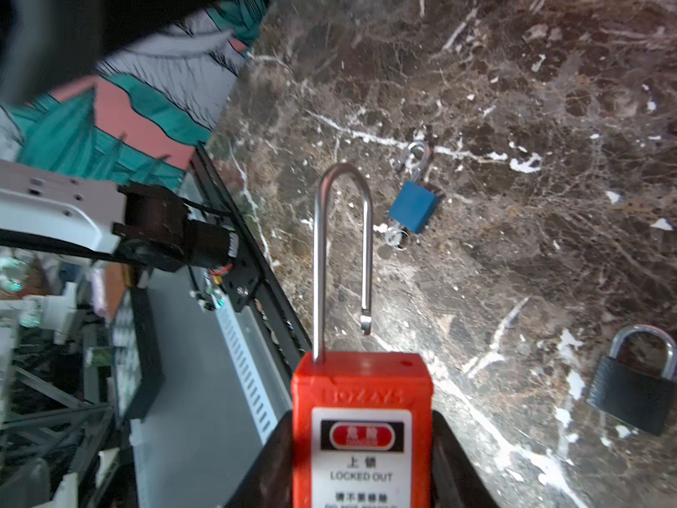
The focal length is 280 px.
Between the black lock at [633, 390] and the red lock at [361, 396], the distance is 16.6 cm.
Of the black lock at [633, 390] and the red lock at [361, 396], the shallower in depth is the red lock.
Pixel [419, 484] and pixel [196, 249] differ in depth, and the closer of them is pixel [419, 484].
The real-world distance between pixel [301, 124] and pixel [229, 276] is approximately 23.2 cm.
